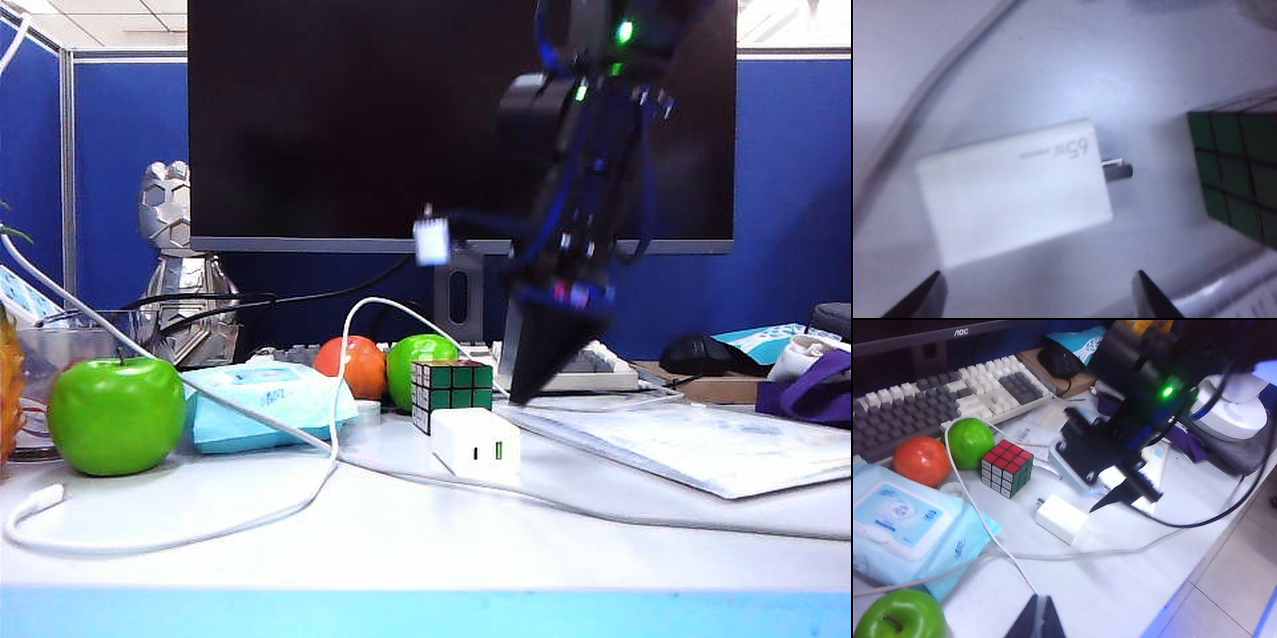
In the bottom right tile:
the surface at (1254, 604) vs the surface at (981, 499) nearer camera	The surface at (981, 499)
the surface at (1210, 436) vs the surface at (1070, 571) nearer camera	The surface at (1070, 571)
the surface at (1126, 540) vs the surface at (1066, 601) nearer camera	The surface at (1066, 601)
